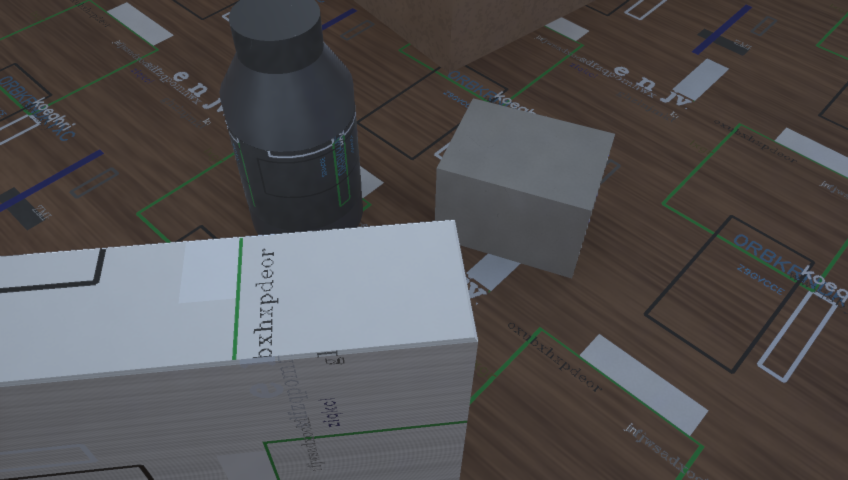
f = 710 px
The block at (521, 185) has a width of 6.0 cm.
The camera is separated from the bottle at (291, 120) by 24.4 cm.
